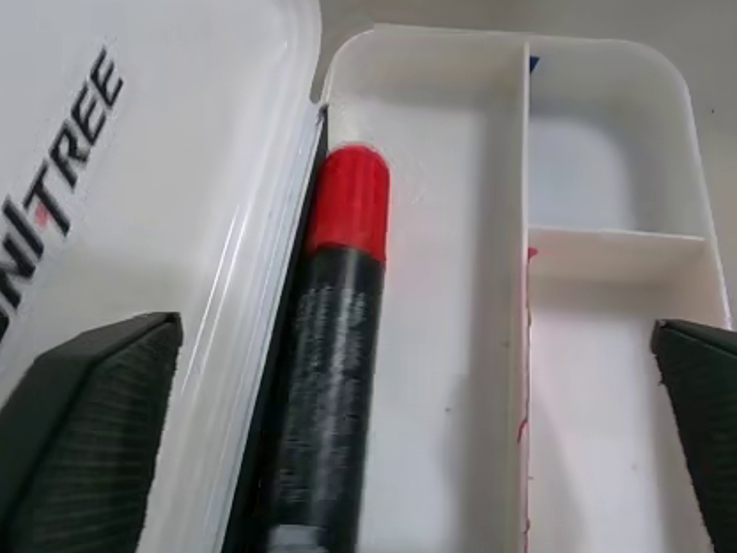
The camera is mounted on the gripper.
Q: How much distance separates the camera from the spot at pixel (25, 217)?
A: Around 10.0 centimeters.
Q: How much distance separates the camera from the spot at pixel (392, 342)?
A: Around 16.3 centimeters.
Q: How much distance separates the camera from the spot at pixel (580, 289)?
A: Around 16.8 centimeters.
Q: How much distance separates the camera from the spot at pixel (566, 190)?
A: Around 18.3 centimeters.
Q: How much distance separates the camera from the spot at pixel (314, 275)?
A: Around 15.2 centimeters.
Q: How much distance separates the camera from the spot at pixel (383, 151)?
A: Around 19.1 centimeters.
